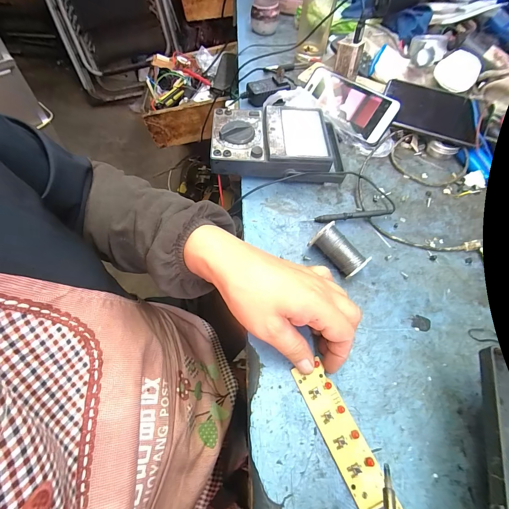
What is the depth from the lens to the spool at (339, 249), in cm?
32.5
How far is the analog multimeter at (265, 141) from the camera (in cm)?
41.0
